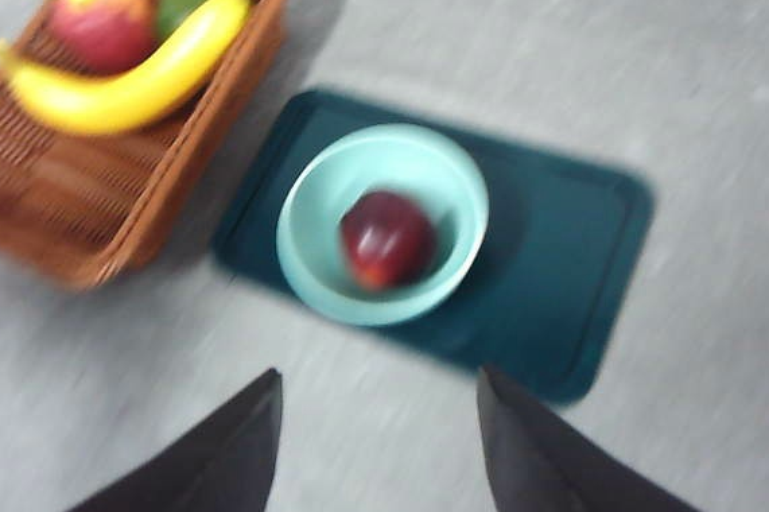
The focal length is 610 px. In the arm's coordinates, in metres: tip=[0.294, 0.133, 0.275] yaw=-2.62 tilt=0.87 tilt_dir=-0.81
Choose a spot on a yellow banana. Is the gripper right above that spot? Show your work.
Yellow banana: pixel (74, 104)
Spot straight below the gripper: (491, 490)
Gap right in the image ≈ -0.269 m
Gap up in the image ≈ 0.251 m
Image right, in the arm's axes = (cos(yaw), sin(yaw)) = (cos(-2.62), sin(-2.62)) = (-0.867, -0.498)
Image up, in the arm's axes = (-sin(yaw), cos(yaw)) = (0.498, -0.867)
Move = gap right × image right + gap up × image up = -0.269 × (-0.867, -0.498) + 0.251 × (0.498, -0.867) = (0.358, -0.084) m
Target = tip + move = (0.294, 0.133) + (0.358, -0.084) = (0.652, 0.049) m
Distance to move = √(0.358² + (-0.084)²) = 0.368 m
Lined up (within 0.02 m)? 0.368 ≥ 0.02, so no
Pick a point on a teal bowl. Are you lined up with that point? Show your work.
Teal bowl: pixel (410, 161)
Spot straight below the gripper: (491, 490)
Gap right in the image ≈ -0.031 m
Gap up in the image ≈ 0.186 m
Image right, in the arm's axes = (cos(yaw), sin(yaw)) = (cos(-2.62), sin(-2.62)) = (-0.867, -0.498)
Image up, in the arm's axes = (-sin(yaw), cos(yaw)) = (0.498, -0.867)
Move = gap right × image right + gap up × image up = -0.031 × (-0.867, -0.498) + 0.186 × (0.498, -0.867) = (0.120, -0.146) m
Target = tip + move = (0.294, 0.133) + (0.120, -0.146) = (0.414, -0.013) m
Distance to move = √(0.120² + (-0.146)²) = 0.189 m
Lined up (within 0.02 m)? 0.189 ≥ 0.02, so no
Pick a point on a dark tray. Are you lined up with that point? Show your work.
Dark tray: pixel (532, 310)
Spot straight below the gripper: (491, 490)
Gap right in the image ≈ 0.033 m
Gap up in the image ≈ 0.099 m
Image right, in the arm's axes = (cos(yaw), sin(yaw)) = (cos(-2.62), sin(-2.62)) = (-0.867, -0.498)
Image up, in the arm's axes = (-sin(yaw), cos(yaw)) = (0.498, -0.867)
Move = gap right × image right + gap up × image up = 0.033 × (-0.867, -0.498) + 0.099 × (0.498, -0.867) = (0.021, -0.102) m
Target = tip + move = (0.294, 0.133) + (0.021, -0.102) = (0.315, 0.031) m
Distance to move = √(0.021² + (-0.102)²) = 0.104 m
Lined up (within 0.02 m)? 0.104 ≥ 0.02, so no
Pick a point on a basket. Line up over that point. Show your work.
Basket: pixel (84, 209)
Spot straight below the gripper: (491, 490)
Gap right in the image ≈ -0.287 m
Gap up in the image ≈ 0.196 m
Image right, in the arm's axes = (cos(yaw), sin(yaw)) = (cos(-2.62), sin(-2.62)) = (-0.867, -0.498)
Image up, in the arm's axes = (-sin(yaw), cos(yaw)) = (0.498, -0.867)
Move = gap right × image right + gap up × image up = -0.287 × (-0.867, -0.498) + 0.196 × (0.498, -0.867) = (0.346, -0.027) m
Target = tip + move = (0.294, 0.133) + (0.346, -0.027) = (0.640, 0.106) m
Distance to move = √(0.346² + (-0.027)²) = 0.347 m
Lined up before the move (within 0.02 m)? 0.347 ≥ 0.02, so no
